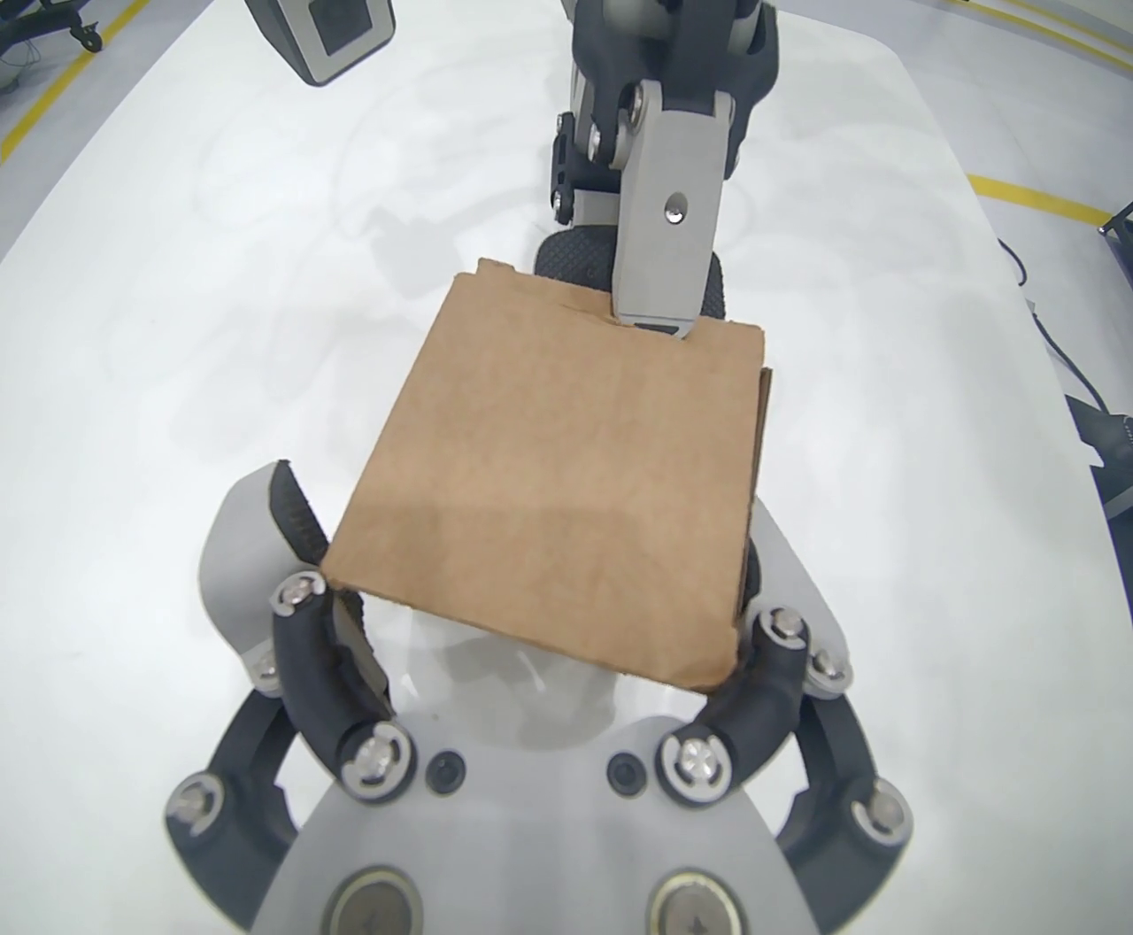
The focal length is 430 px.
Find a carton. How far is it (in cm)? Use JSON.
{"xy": [568, 498], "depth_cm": 8.8}
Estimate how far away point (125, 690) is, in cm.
13.7
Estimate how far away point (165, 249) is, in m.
0.203
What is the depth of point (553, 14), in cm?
30.4
